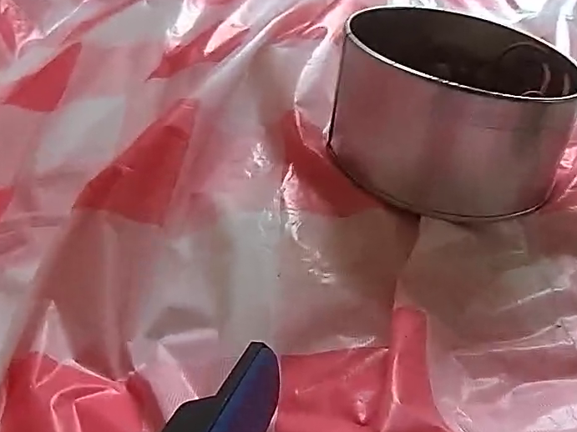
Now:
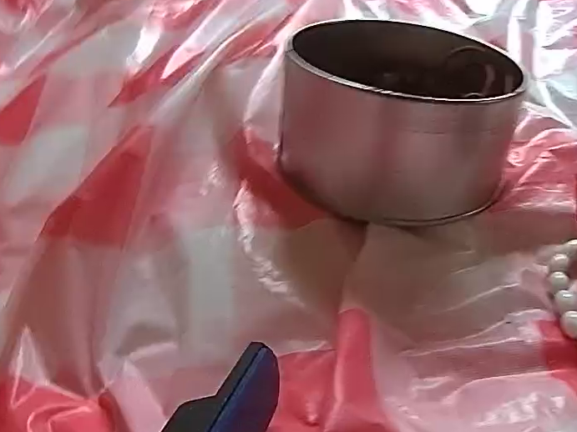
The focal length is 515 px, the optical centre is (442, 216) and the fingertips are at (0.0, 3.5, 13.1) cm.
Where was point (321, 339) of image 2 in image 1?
[371, 336]
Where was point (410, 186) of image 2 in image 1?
[465, 180]
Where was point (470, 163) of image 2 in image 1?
[526, 162]
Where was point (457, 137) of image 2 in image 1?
[514, 134]
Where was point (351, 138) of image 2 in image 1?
[406, 127]
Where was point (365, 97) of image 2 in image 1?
[424, 87]
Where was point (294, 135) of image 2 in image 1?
[347, 120]
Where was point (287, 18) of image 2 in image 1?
[336, 1]
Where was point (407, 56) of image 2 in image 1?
[462, 47]
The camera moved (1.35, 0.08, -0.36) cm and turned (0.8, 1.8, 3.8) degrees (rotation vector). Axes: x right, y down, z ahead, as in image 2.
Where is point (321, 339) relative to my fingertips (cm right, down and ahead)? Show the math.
Match in image 1: (371, 336)
Lens distortion: too large to triangulate
Depth by eye ≈ 15.0 cm
Right of the camera ≈ -3.7 cm
Down from the camera ≈ 3.7 cm
Offset = (right, down, depth) − fingertips = (-3.7, 3.7, 15.0) − (0.0, 3.5, 13.1) = (-3.7, 0.2, 1.9) cm
Between the fingers? no
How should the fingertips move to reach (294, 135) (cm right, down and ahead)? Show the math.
Match in image 1: (347, 120)
Lens distortion: too large to triangulate
Depth by eye ≈ 18.2 cm
Right of the camera ≈ -5.4 cm
Down from the camera ≈ -3.0 cm
Offset = (right, down, depth) − fingertips = (-5.4, -3.0, 18.2) − (0.0, 3.5, 13.1) = (-5.4, -6.5, 5.1) cm
Between the fingers? no
